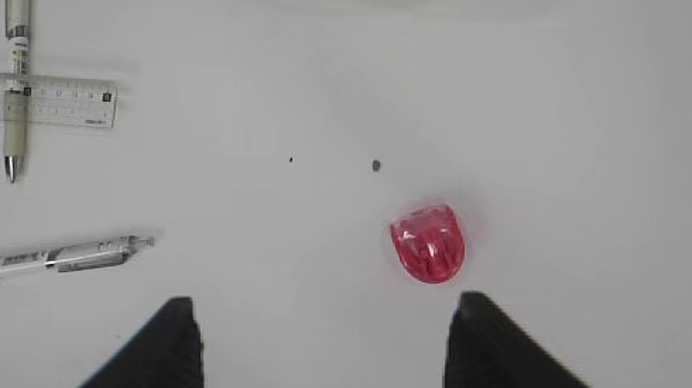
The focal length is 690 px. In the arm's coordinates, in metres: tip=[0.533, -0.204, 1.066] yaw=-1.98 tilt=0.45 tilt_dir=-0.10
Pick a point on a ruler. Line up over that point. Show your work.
Ruler: pixel (84, 103)
Where the gripper would land: (379, 212)
Offset right in the image ≈ -0.177 m
Offset up in the image ≈ 0.065 m
Image right, in the arm's axes = (cos(yaw), sin(yaw)) = (cos(-1.98), sin(-1.98)) = (-0.398, -0.917)
Image up, in the arm's axes = (-sin(yaw), cos(yaw)) = (0.917, -0.398)
Move = offset right * image right + offset up * image up = -0.177 * (-0.398, -0.917) + 0.065 * (0.917, -0.398) = (0.130, 0.136) m
New position = tip + move = (0.533, -0.204) + (0.130, 0.136) = (0.663, -0.068) m
Length of the move = sqrt(0.130^2 + 0.136^2) = 0.188 m
Lined up before the move (within 0.02 m)? 0.188 >= 0.02, so no
